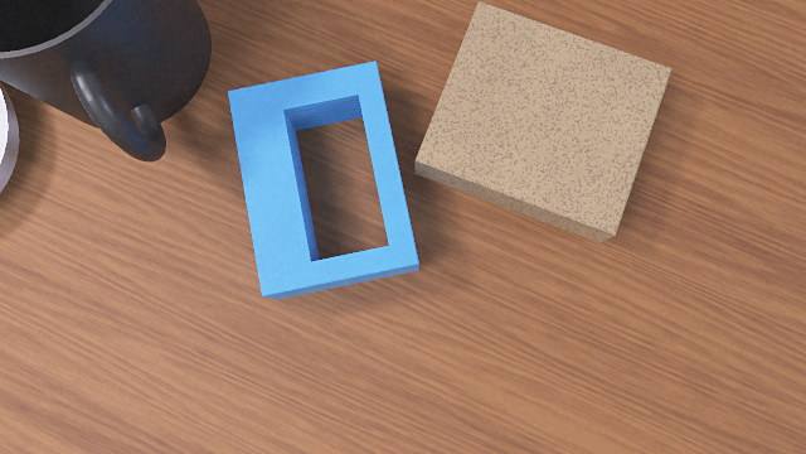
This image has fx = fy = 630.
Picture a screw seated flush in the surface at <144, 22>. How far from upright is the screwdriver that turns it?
87 degrees
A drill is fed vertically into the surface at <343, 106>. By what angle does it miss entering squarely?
90 degrees
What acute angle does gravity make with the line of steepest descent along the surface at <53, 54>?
3 degrees
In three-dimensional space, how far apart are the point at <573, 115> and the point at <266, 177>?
0.137 m
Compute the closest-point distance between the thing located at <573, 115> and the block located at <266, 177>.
0.008 m
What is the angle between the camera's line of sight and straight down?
10 degrees
